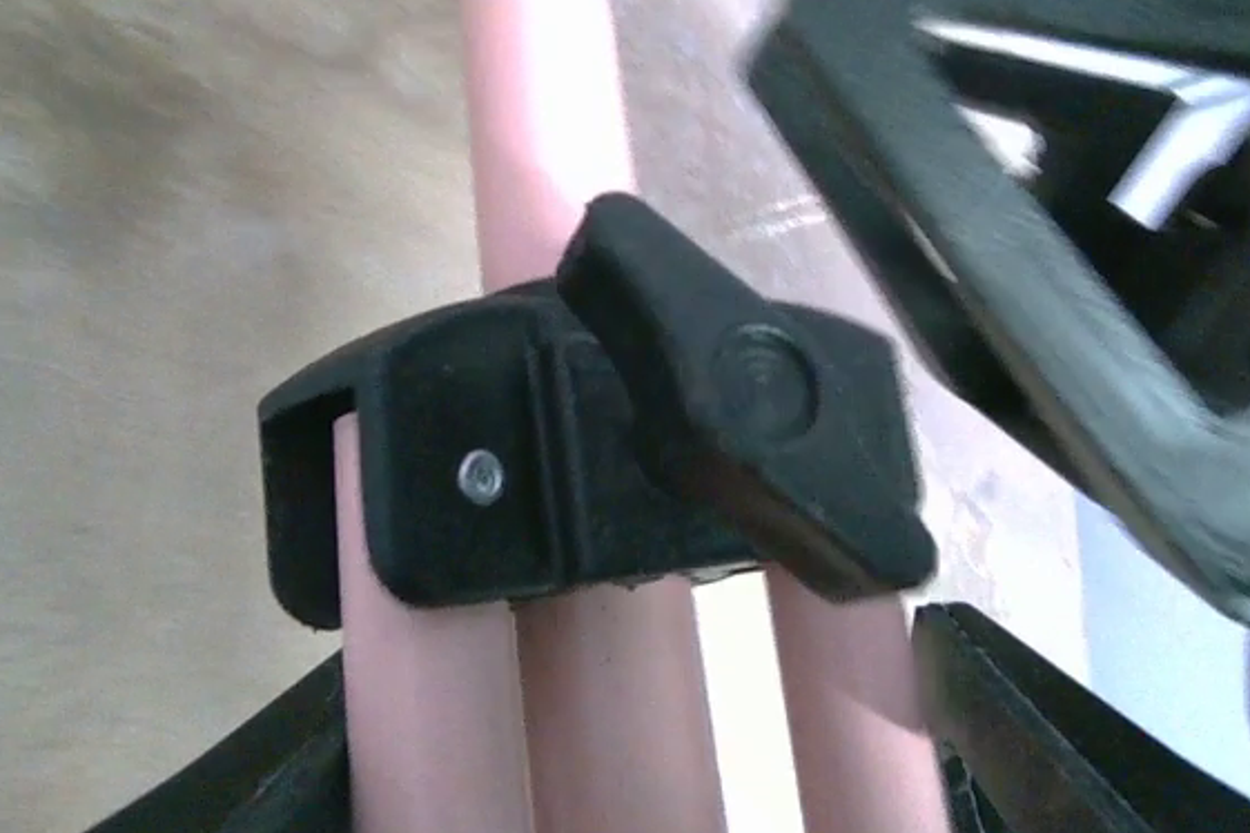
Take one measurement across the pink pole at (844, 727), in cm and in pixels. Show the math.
Actual size ~ 1.3 cm
Opposite edges: (792, 736), (922, 715)
Apparent size = sqrt((922 - 792)**2 + (736 - 715)**2) = 132 px
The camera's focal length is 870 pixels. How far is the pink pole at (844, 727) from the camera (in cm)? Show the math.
Depth = focal length * actual size / apparent size = 870 * 1.3 / 132 = 8.6 cm
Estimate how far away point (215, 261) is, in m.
0.139
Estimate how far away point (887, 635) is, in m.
0.086
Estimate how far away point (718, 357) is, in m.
0.064
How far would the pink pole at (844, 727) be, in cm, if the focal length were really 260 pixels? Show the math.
Depth = focal length * actual size / apparent size = 260 * 1.3 / 132 = 2.6 cm
